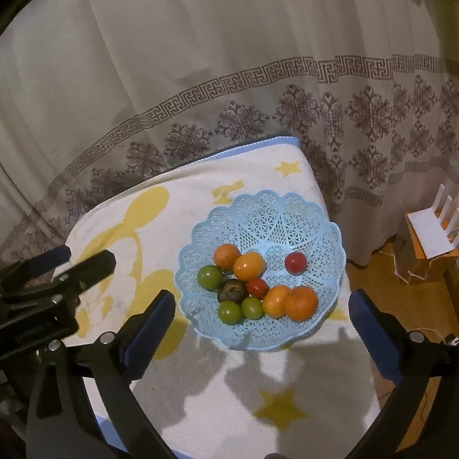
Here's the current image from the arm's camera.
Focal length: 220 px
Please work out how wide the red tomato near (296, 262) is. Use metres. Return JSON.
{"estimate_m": 0.029}
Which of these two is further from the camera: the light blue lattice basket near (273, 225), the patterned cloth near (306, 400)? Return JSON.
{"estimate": "light blue lattice basket"}
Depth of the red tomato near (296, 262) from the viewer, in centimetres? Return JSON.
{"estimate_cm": 27.1}
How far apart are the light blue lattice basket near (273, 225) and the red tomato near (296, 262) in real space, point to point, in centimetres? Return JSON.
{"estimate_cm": 7.6}
